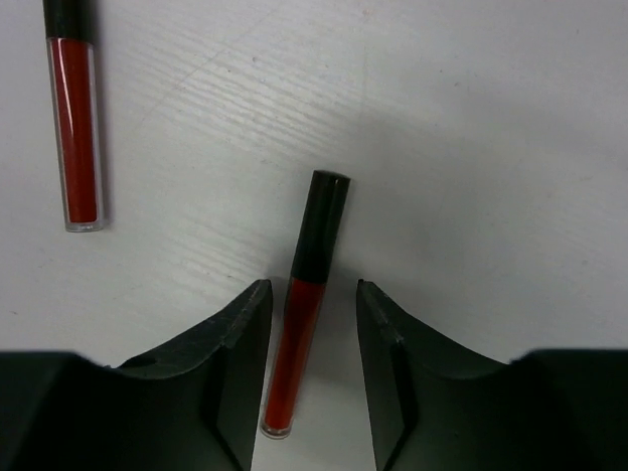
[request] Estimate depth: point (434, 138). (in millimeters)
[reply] 137 mm
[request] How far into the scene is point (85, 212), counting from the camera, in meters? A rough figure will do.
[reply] 0.14 m
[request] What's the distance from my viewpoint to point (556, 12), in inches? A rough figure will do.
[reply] 5 in
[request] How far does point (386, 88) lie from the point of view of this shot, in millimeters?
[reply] 135 mm
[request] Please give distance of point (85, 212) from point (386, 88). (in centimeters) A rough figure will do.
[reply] 12 cm
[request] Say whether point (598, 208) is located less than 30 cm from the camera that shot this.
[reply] Yep
